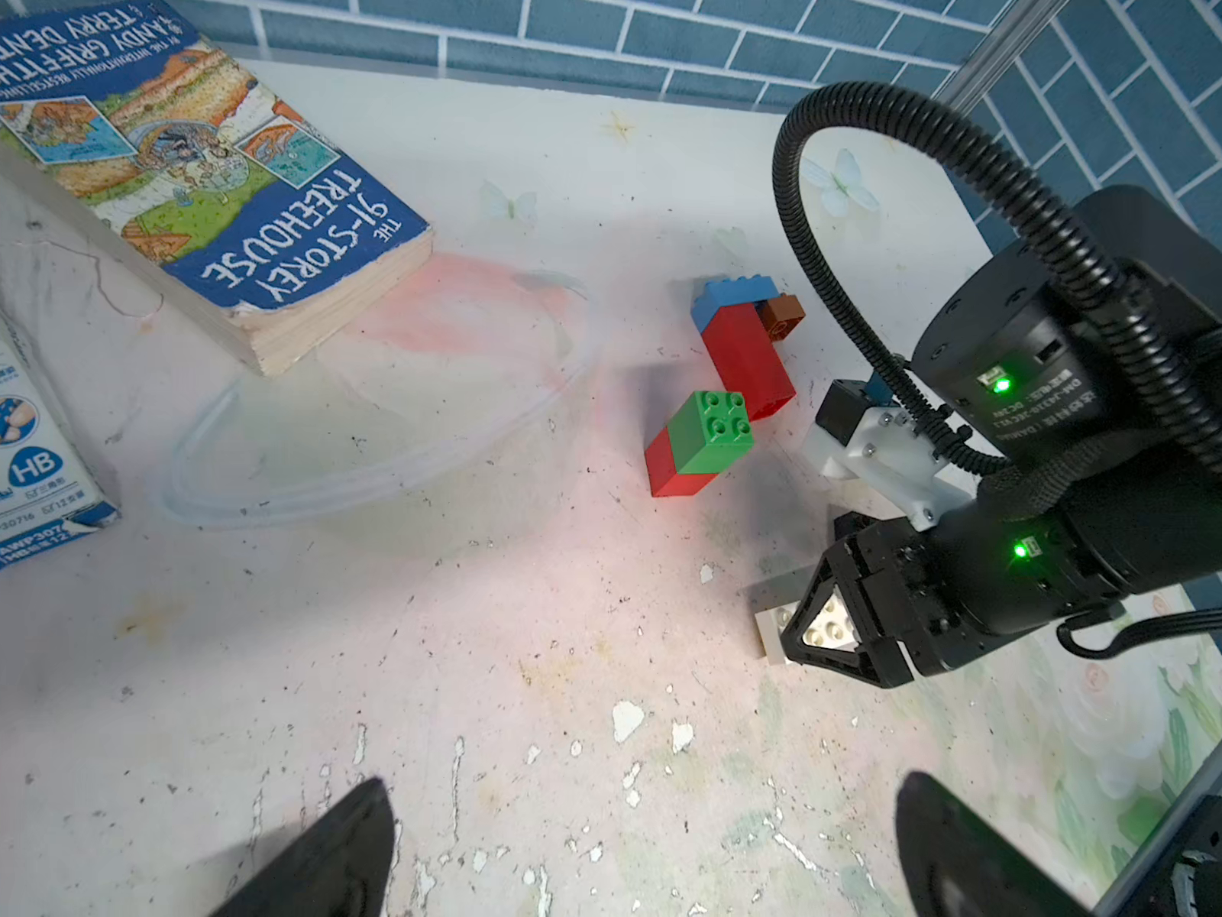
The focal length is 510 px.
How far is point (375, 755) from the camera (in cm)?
24.5
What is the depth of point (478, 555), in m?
0.292
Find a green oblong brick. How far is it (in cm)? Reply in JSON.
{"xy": [709, 428], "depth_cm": 28.4}
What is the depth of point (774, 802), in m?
0.306
